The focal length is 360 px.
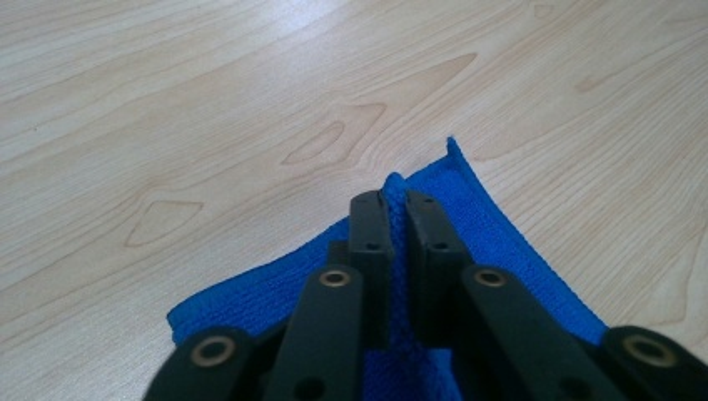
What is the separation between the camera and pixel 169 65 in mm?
177

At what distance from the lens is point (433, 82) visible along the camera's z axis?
0.644 ft

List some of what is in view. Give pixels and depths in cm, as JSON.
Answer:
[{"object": "blue cloth", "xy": [501, 243], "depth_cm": 15.2}]

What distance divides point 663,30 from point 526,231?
0.681 ft

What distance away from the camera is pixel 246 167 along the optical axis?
0.158 meters

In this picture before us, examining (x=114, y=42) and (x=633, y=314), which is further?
(x=114, y=42)

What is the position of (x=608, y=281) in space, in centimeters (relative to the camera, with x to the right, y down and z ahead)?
(11.2, 3.6, 15.9)

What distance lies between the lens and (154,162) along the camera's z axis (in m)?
0.153

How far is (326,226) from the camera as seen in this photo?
0.498ft

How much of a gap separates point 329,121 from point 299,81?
2.9cm

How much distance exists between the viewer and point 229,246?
14.2cm

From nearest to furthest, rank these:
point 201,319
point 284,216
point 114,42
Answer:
1. point 201,319
2. point 284,216
3. point 114,42

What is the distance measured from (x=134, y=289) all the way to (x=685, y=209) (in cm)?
25.5

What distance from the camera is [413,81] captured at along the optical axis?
0.640 ft

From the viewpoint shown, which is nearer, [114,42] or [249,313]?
[249,313]

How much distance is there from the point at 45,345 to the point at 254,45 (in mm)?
156

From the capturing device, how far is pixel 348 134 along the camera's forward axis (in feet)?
0.569

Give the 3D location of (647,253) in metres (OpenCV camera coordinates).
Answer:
(0.137, 0.025, 0.169)
